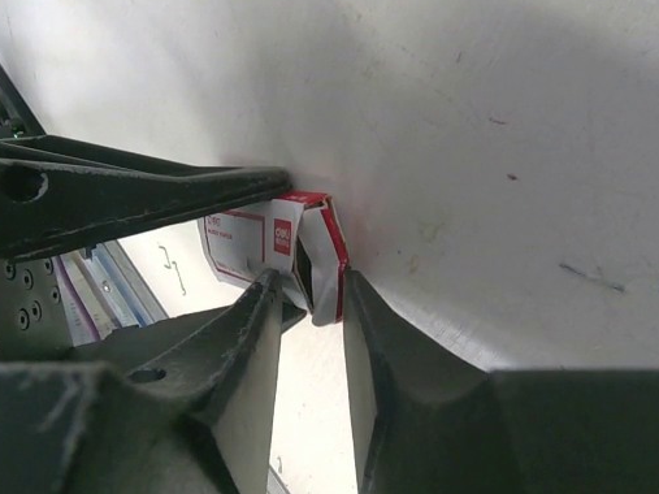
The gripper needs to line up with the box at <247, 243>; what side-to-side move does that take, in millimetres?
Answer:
21 millimetres to the left
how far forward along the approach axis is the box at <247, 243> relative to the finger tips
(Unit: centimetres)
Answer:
1.8 centimetres
